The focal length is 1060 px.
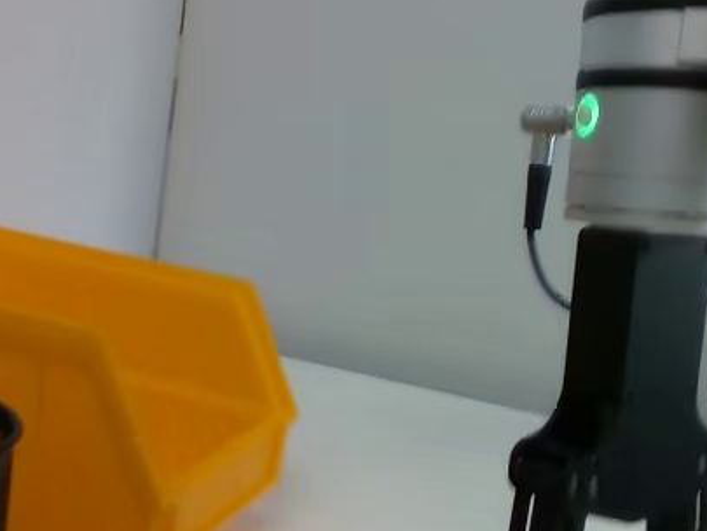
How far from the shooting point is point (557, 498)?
1.087ft

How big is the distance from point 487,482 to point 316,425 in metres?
0.127

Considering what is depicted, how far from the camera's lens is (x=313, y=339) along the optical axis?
901mm

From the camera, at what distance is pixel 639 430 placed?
34.3cm

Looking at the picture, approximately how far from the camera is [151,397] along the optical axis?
54.7 centimetres

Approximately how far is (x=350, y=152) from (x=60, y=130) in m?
0.236

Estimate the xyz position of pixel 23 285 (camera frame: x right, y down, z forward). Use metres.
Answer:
(-0.173, 0.011, 0.565)

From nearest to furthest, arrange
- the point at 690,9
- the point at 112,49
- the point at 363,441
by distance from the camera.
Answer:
the point at 690,9 < the point at 363,441 < the point at 112,49

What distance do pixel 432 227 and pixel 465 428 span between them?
0.187 m

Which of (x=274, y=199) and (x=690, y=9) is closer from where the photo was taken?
(x=690, y=9)

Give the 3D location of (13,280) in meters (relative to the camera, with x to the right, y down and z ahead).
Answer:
(-0.179, 0.008, 0.567)

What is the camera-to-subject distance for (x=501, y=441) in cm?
73.2

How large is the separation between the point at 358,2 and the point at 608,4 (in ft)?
1.772

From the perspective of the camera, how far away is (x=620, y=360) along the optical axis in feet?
1.103

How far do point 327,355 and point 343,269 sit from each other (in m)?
0.075

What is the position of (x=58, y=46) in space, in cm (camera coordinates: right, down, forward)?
(-19.6, -14.5, 72.1)

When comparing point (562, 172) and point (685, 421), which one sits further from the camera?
point (562, 172)

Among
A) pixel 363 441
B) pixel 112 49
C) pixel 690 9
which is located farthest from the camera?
pixel 112 49

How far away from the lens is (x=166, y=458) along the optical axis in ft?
1.766

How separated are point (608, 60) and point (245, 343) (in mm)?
258

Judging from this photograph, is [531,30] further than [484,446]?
Yes

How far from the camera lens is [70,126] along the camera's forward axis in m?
0.756

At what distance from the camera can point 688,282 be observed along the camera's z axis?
34.2 centimetres
